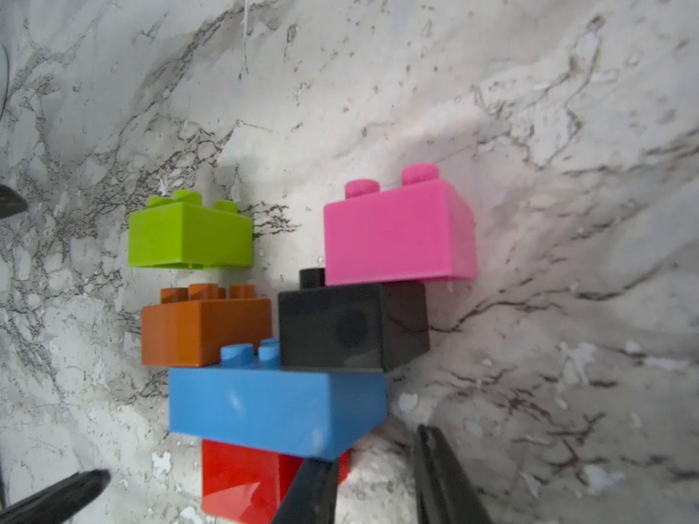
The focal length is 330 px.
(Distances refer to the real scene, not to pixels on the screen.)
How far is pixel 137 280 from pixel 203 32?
0.400ft

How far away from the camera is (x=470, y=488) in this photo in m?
0.070

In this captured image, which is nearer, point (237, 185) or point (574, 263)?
point (574, 263)

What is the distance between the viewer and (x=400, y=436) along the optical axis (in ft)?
0.334

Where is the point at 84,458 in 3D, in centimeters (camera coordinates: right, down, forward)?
(-15.0, 10.4, 19.8)

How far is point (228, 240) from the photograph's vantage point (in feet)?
0.424

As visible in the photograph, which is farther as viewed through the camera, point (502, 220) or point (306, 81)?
point (306, 81)

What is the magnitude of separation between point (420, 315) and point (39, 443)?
0.905 ft

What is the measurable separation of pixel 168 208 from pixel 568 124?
12.6 cm

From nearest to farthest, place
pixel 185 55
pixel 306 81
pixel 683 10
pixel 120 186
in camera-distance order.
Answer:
pixel 683 10 < pixel 306 81 < pixel 185 55 < pixel 120 186

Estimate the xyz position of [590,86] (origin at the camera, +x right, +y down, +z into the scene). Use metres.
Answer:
(0.062, -0.042, 0.082)

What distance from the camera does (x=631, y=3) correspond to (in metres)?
0.078

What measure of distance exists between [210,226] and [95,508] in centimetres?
17.5

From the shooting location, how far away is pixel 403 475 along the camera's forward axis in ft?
0.330

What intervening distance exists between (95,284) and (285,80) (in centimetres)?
16.2

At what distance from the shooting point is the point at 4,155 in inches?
11.63

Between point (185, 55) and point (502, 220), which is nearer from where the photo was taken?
point (502, 220)

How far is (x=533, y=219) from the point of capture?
0.087m

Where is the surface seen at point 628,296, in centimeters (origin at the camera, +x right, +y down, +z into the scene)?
(6.7, 0.8, 7.5)

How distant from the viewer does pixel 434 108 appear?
103 millimetres

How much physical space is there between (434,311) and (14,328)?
318 mm

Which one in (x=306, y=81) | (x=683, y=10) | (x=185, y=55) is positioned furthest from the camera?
(x=185, y=55)

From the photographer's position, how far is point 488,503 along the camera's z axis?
8.8 centimetres
